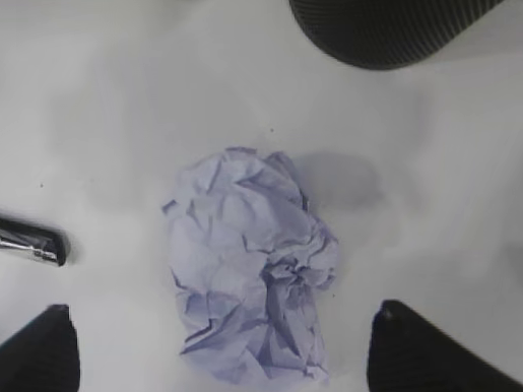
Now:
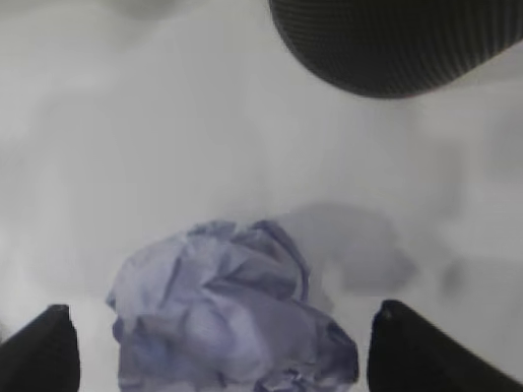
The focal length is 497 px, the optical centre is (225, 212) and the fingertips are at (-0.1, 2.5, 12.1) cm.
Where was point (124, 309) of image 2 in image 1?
[181, 197]
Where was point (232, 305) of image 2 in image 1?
[254, 194]
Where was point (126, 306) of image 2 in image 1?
[183, 195]
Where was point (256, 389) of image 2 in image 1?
[265, 276]
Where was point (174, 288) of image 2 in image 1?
[216, 182]
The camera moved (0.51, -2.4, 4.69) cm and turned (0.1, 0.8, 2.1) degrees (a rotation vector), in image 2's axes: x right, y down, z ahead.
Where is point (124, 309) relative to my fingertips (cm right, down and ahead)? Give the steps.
Same point in image 1: (181, 197)
Lens distortion: small
Corrected for the turn = (181, 197) rotated by (-0.1, -0.8, -2.1) degrees = (173, 200)
Parallax in y = 200 - 309 = -109 px
Pixels from centre = 200 - 212 = -12 px
Depth = (focal length × move down - pixels from centre × move ahead) / parallax = (497 × (-2.4) - (-12) × 4.69) / (-109) = (-1192.8 - (-56.28)) / (-109) = -1136.52 / (-109) = 10.4 cm
Right of the camera = (x - centre x) × depth / focal length = (124 - 225) × 10.4 / 497 = -2.1 cm
Down from the camera = (y - centre y) × depth / focal length = (309 - 212) × 10.4 / 497 = 2.0 cm
Offset = (right, down, depth) - fingertips = (-2.1, 2.0, 10.4) - (-0.1, 2.5, 12.1) = (-2.0, -0.5, -1.7) cm
Would the fingertips close on that exact spot? maybe
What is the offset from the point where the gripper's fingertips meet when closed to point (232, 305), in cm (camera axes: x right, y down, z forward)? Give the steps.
Same point in image 1: (254, 194)
Lens distortion: small
Corrected for the turn = (254, 194) rotated by (-0.1, -0.8, -2.1) degrees = (246, 194)
Parallax in y = 194 - 305 = -111 px
Pixels from centre = 194 - 212 = -18 px
Depth = (focal length × move down - pixels from centre × move ahead) / parallax = (497 × (-2.4) - (-18) × 4.69) / (-111) = (-1192.8 - (-84.42)) / (-111) = -1108.38 / (-111) = 10.0 cm
Right of the camera = (x - centre x) × depth / focal length = (232 - 225) × 10.0 / 497 = 0.1 cm
Down from the camera = (y - centre y) × depth / focal length = (305 - 212) × 10.0 / 497 = 1.9 cm
Offset = (right, down, depth) - fingertips = (0.1, 1.9, 10.0) - (-0.1, 2.5, 12.1) = (0.2, -0.6, -2.1) cm
Would the fingertips close on that exact spot? maybe
